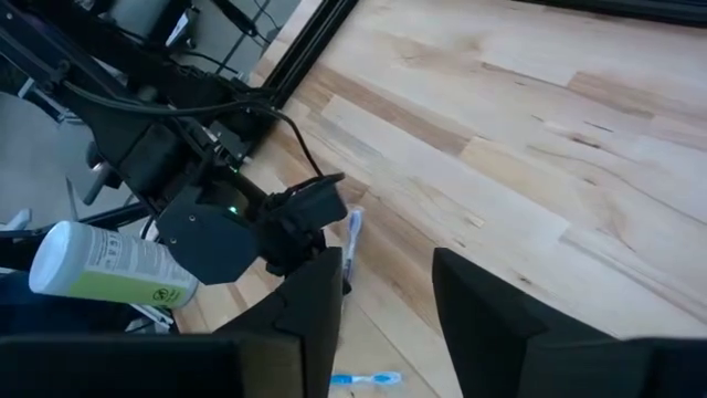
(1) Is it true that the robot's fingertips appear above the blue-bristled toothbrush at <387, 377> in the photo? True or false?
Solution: true
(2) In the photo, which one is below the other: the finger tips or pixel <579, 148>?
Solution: the finger tips
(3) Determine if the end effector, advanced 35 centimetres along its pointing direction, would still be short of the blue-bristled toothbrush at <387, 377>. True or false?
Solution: false
